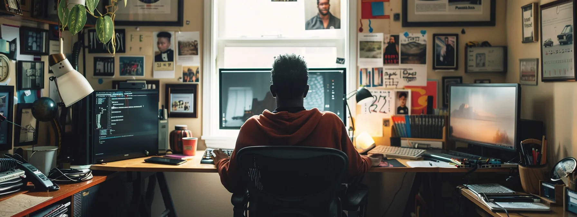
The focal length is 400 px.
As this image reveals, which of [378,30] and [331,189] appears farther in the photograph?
[378,30]

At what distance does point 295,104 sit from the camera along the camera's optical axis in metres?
1.70

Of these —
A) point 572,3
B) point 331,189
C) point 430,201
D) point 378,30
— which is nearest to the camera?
point 331,189

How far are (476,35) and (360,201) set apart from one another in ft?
5.24

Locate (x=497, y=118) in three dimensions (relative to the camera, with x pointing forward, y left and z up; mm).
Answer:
(2150, -1113, -52)

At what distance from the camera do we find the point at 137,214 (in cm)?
231

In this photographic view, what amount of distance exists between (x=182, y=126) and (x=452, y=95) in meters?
1.66

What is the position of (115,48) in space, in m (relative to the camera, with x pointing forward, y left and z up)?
(2.70, 1.16, 0.40)

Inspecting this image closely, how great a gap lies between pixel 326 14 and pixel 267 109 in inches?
29.9

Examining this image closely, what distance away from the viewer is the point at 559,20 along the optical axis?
2.01 m

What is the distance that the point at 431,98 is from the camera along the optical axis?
2645 millimetres

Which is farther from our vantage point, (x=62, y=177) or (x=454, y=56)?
(x=454, y=56)

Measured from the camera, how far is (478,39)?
8.64 feet

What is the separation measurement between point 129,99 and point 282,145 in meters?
1.26

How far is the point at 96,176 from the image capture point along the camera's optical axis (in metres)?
2.12

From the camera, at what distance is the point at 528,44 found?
2.34 meters

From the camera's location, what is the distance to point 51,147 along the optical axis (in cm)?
215

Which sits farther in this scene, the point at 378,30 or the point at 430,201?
the point at 378,30

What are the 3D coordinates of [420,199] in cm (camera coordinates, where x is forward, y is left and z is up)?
(241, -79, -54)

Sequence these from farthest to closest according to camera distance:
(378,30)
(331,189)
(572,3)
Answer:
(378,30), (572,3), (331,189)

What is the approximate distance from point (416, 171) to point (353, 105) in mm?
760

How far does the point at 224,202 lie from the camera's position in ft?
9.14

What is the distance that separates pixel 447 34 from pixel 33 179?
245 cm
